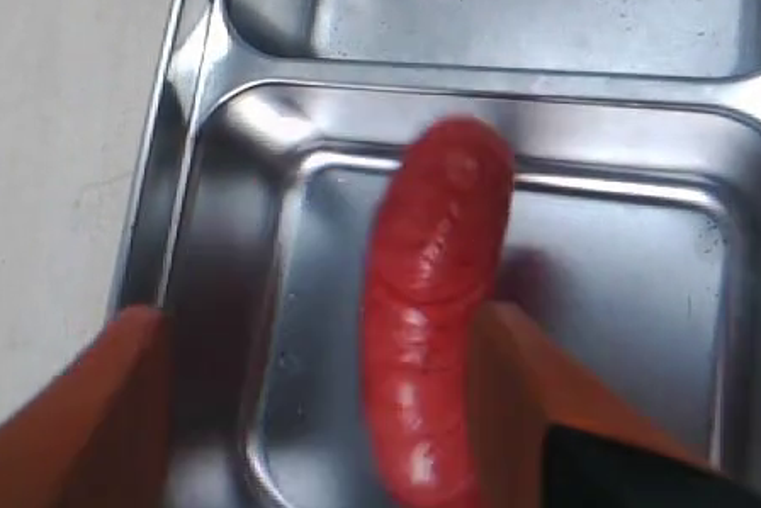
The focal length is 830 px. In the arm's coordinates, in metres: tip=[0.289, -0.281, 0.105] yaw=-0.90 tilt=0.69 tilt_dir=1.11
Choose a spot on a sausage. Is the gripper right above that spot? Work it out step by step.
Sausage: at (434, 316)
Spot straight below the gripper: (410, 368)
Error right in the picture ≈ 0.006 m
Error up in the picture ≈ 0.011 m
Picture right, in the arm's axes = (cos(yaw), sin(yaw)) = (cos(-0.90), sin(-0.90)) = (0.622, -0.783)
Picture up, in the arm's axes = (-sin(yaw), cos(yaw)) = (0.783, 0.622)
Move = error right × picture right + error up × picture up = 0.006 × (0.622, -0.783) + 0.011 × (0.783, 0.622) = (0.012, 0.002) m
Goal = tip + move = (0.289, -0.281) + (0.012, 0.002) = (0.301, -0.279) m
Distance to move = √(0.012² + 0.002²) = 0.012 m
Lined up (within 0.02 m)? 0.012 < 0.02, so yes
